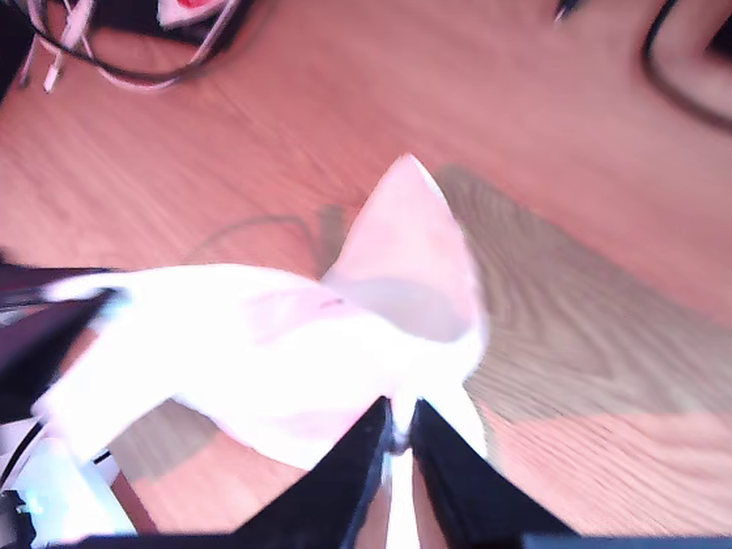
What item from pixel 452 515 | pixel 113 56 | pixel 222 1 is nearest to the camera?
pixel 452 515

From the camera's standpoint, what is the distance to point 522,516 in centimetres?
8.0

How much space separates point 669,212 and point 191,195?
36.7 cm

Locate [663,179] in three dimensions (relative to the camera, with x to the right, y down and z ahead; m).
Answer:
(0.158, -0.050, 0.310)

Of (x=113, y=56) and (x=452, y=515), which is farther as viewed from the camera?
(x=113, y=56)

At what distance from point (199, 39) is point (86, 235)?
0.209 m

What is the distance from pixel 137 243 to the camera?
20.82 inches

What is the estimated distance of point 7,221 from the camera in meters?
0.655

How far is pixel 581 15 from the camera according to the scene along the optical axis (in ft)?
1.177

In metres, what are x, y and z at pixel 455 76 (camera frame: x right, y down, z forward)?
(0.060, -0.132, 0.396)

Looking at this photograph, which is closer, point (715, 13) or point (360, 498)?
point (360, 498)

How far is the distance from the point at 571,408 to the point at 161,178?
39.9 centimetres

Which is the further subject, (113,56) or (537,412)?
(113,56)

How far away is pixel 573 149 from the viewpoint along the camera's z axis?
0.340m

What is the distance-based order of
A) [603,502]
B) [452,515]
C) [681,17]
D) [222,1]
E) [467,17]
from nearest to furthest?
1. [452,515]
2. [603,502]
3. [681,17]
4. [467,17]
5. [222,1]

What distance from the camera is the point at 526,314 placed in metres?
0.331

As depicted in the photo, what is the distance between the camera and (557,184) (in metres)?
0.340

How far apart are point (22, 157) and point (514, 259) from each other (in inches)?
22.74

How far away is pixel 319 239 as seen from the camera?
1.387 feet

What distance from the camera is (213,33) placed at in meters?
0.525

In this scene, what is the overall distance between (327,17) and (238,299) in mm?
369

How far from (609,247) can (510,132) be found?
0.320ft

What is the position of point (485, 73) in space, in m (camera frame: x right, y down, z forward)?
(0.077, -0.130, 0.384)
